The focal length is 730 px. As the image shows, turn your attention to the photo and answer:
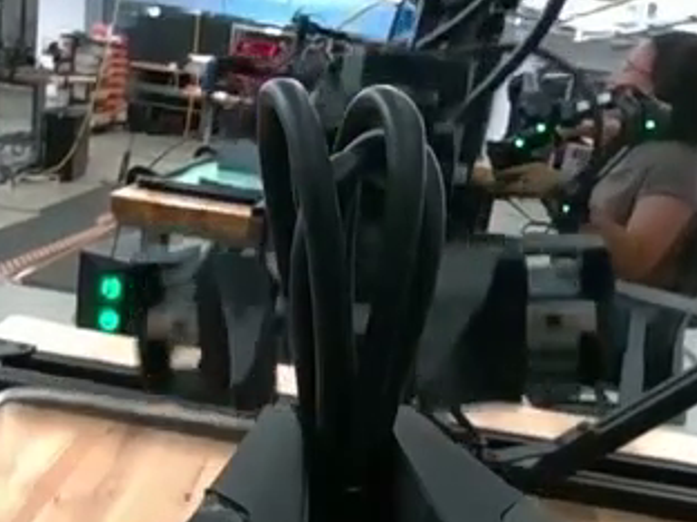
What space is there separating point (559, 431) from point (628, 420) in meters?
0.081

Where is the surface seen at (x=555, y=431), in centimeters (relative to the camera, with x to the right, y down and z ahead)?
(18.1, 15.2, 64.3)

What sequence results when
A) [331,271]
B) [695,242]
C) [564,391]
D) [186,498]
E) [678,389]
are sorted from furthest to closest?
1. [695,242]
2. [678,389]
3. [186,498]
4. [564,391]
5. [331,271]

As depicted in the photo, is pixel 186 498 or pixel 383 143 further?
pixel 186 498

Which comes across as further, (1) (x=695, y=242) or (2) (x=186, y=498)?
(1) (x=695, y=242)

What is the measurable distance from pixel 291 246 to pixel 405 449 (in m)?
0.033

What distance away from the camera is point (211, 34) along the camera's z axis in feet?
16.889

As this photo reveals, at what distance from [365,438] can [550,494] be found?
55.1cm

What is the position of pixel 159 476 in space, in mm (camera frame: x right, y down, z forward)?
(-143, 163, 527)

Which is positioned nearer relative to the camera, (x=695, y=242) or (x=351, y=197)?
(x=351, y=197)

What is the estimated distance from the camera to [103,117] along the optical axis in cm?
535.6

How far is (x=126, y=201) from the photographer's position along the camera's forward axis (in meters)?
1.610

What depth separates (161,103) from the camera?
17.410 ft

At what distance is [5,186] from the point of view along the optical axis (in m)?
5.095

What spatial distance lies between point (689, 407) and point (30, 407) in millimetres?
535

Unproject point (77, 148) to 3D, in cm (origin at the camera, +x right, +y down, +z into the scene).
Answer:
(-201.5, -83.3, 529.6)

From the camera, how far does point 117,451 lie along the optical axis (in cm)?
55.1

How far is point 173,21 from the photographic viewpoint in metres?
5.158

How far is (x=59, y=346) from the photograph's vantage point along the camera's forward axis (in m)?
0.676

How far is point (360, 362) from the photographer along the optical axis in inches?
3.80

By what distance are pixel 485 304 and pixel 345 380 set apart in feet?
0.671

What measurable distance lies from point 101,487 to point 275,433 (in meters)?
0.463

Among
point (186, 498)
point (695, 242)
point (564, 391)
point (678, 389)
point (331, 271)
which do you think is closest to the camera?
point (331, 271)
